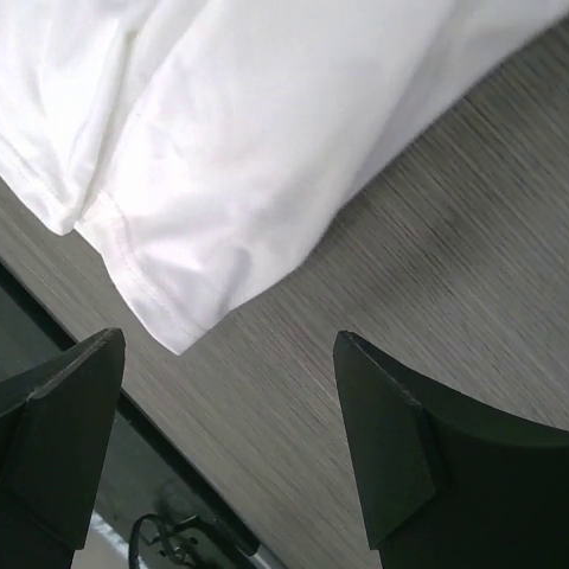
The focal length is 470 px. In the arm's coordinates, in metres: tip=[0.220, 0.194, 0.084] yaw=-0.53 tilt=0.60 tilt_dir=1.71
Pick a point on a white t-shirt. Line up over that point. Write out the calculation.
White t-shirt: at (198, 135)
Where the gripper would land: (287, 269)
Offset right in the picture ≈ -0.041 m
Offset up in the picture ≈ 0.055 m
Picture right, in the arm's axes = (cos(yaw), sin(yaw)) = (cos(-0.53), sin(-0.53)) = (0.863, -0.506)
Picture up, in the arm's axes = (-sin(yaw), cos(yaw)) = (0.506, 0.863)
Move = offset right × picture right + offset up × picture up = -0.041 × (0.863, -0.506) + 0.055 × (0.506, 0.863) = (-0.008, 0.068) m
Goal = tip + move = (0.220, 0.194) + (-0.008, 0.068) = (0.212, 0.262) m
Length of the move = √((-0.008)² + 0.068²) = 0.068 m
Lined up before moving (within 0.02 m)? 0.068 ≥ 0.02, so no
